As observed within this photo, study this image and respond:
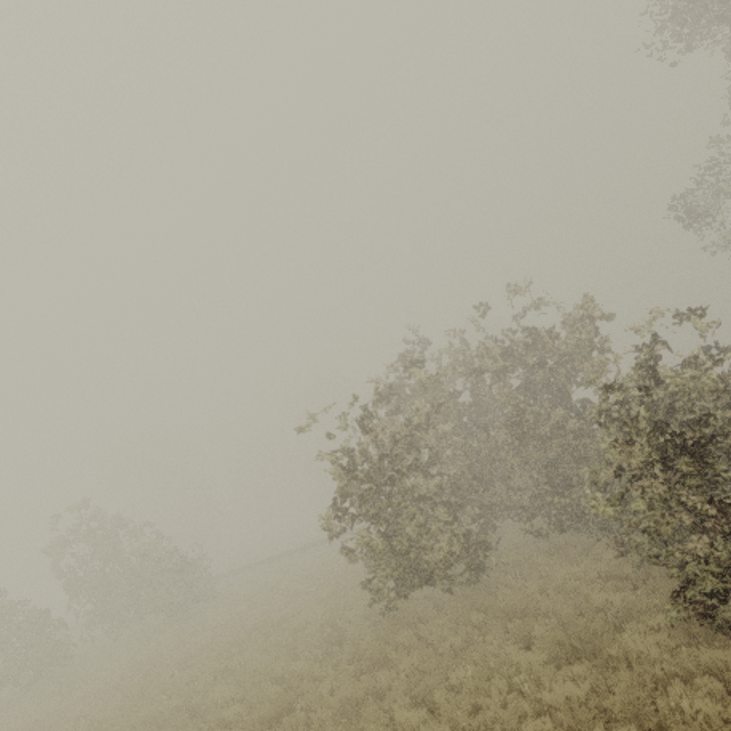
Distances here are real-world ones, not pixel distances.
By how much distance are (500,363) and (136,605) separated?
23076 millimetres

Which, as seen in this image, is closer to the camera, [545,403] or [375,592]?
[375,592]

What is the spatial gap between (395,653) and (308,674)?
2.12 m

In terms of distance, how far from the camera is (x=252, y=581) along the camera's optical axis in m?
27.7

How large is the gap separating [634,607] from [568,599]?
1.96m

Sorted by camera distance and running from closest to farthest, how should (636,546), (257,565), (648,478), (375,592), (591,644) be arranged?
1. (648,478)
2. (591,644)
3. (636,546)
4. (375,592)
5. (257,565)

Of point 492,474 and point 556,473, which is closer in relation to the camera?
point 556,473

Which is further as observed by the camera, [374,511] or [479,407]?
[479,407]

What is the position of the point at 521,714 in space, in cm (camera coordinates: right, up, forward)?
(223, -501, 684)

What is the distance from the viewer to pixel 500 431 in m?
13.6

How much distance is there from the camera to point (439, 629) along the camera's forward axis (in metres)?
10.1

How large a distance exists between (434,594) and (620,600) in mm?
6320

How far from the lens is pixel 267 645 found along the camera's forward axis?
14.2 m

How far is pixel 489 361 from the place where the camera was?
534 inches

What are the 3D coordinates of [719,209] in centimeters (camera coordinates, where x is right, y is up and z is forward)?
(1201, 513, 1828)

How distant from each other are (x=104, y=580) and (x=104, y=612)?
1.54 m

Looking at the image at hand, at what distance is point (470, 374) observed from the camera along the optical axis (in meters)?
13.6

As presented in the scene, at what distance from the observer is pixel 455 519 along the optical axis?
40.0ft

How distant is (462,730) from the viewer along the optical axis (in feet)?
22.7

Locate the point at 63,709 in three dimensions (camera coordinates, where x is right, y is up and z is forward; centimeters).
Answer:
(-967, -1104, 1504)

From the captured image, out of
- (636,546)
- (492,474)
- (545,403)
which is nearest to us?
(636,546)
